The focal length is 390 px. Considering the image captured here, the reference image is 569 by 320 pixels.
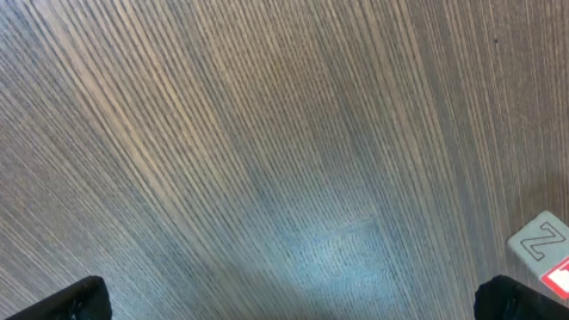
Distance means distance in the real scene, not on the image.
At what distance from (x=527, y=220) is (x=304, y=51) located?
16.3 cm

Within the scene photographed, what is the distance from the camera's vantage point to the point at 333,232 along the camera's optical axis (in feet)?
0.678

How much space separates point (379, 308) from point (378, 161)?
0.105m

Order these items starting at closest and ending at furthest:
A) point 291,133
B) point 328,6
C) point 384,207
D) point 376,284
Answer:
point 328,6, point 291,133, point 384,207, point 376,284

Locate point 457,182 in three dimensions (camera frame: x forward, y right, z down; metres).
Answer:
(0.199, 0.091, 0.012)

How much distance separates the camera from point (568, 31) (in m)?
0.165

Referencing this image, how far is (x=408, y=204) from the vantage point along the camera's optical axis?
0.664ft

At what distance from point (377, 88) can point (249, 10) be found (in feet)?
0.210

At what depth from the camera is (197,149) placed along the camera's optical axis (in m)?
0.178

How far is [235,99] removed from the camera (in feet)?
0.552

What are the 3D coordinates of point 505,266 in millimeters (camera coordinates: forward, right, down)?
(231, 136, 66)

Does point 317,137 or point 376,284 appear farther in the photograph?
point 376,284

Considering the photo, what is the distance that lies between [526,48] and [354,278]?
0.148 m

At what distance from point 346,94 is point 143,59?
0.086 m

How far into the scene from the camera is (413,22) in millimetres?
159

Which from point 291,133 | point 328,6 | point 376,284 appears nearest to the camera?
point 328,6

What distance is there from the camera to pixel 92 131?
0.557ft

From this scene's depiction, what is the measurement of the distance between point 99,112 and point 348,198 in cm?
12.2

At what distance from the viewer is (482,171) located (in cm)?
19.7

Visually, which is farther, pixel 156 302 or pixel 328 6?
pixel 156 302

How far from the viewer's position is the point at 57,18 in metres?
0.148

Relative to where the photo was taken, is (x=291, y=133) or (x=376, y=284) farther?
(x=376, y=284)

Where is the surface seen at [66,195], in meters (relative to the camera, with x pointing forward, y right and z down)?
(0.183, -0.101, 0.016)
